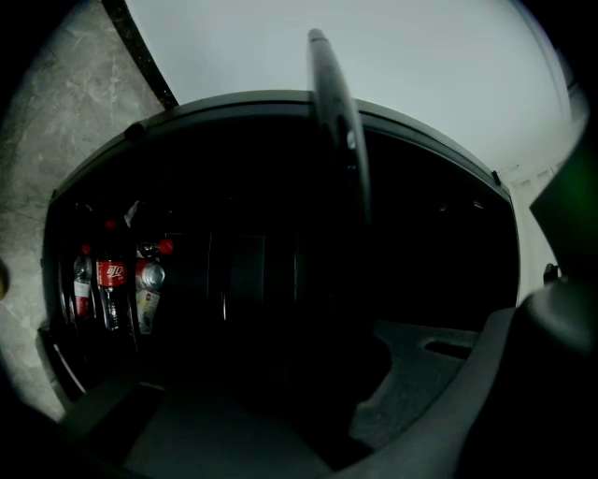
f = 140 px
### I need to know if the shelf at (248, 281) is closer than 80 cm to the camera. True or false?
True.

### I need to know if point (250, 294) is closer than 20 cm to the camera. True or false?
False.

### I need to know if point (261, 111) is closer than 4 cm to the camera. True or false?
False.

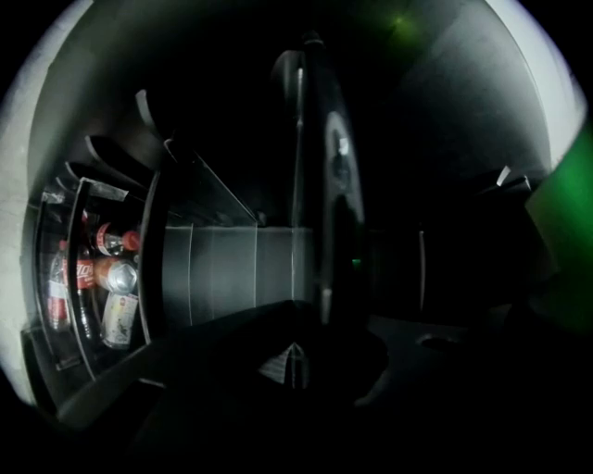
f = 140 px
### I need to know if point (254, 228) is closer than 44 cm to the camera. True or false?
True.

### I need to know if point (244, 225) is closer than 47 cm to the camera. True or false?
True.

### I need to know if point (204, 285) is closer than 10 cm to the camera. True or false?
False.

